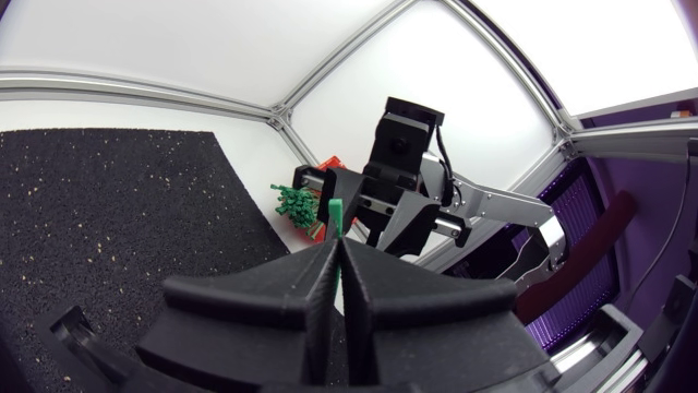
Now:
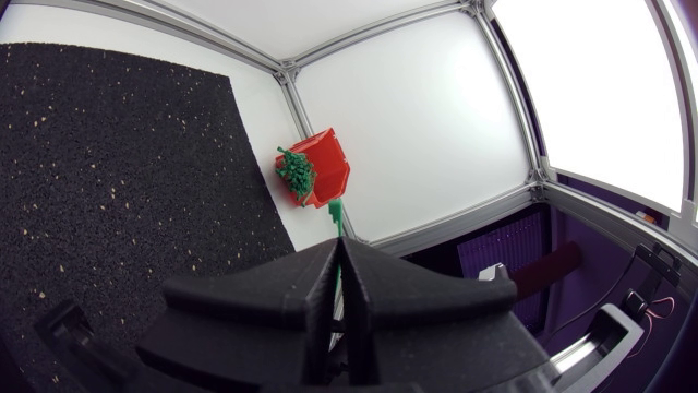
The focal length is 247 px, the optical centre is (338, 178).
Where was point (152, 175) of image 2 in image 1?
[137, 230]
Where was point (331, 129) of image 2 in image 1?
[334, 157]
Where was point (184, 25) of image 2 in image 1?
[156, 94]
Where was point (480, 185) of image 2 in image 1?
[508, 164]
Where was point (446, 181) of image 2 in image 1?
[471, 173]
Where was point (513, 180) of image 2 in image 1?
[540, 148]
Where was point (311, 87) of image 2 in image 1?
[307, 124]
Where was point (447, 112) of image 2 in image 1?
[448, 102]
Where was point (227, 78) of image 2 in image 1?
[211, 133]
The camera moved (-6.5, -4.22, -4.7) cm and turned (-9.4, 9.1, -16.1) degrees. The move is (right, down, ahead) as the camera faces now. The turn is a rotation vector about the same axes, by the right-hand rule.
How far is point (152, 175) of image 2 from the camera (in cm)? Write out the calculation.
In image 1: (137, 230)
Lens distortion: too large to triangulate
Depth ≈ 23.4 cm
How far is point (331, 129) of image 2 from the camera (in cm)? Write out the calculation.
In image 1: (334, 157)
Lens distortion: small
Without the rotation = (334, 157) rotated by (9.4, -9.1, 16.1) degrees = (306, 109)
Parallax in x = 306 - 331 = -25 px
Pixels from centre = 306 - 338 = -32 px
Depth = (focal length · move right - pixels from centre · move ahead) / parallax = (247 · (-6.5) - (-32) · (-4.7)) / (-25) = (-1605.5 - 150.4) / (-25) = -1755.9 / (-25) = 70.2 cm
